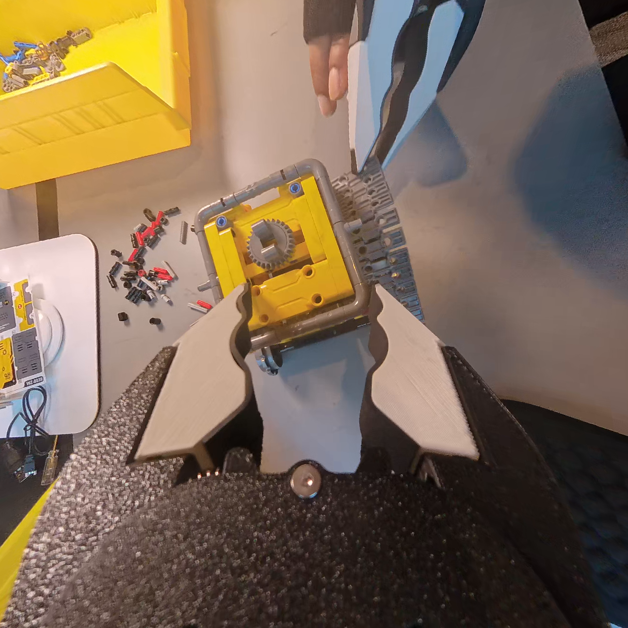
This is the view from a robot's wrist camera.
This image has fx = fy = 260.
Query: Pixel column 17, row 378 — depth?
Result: 29.6 cm
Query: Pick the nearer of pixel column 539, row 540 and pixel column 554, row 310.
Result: Pixel column 539, row 540
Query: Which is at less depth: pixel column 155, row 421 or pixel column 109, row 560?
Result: Pixel column 109, row 560
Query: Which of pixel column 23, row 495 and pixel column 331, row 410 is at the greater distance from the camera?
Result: Pixel column 23, row 495
